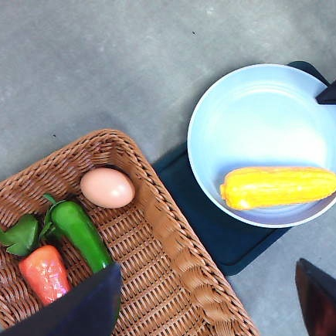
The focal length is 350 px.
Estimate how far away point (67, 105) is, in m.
0.451
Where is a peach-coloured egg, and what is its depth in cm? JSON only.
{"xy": [107, 188], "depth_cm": 37.9}
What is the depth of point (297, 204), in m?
0.428
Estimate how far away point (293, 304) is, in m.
0.409
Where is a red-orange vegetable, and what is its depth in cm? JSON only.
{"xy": [45, 273], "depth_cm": 35.8}
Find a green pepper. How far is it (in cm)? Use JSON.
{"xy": [84, 236], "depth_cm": 37.4}
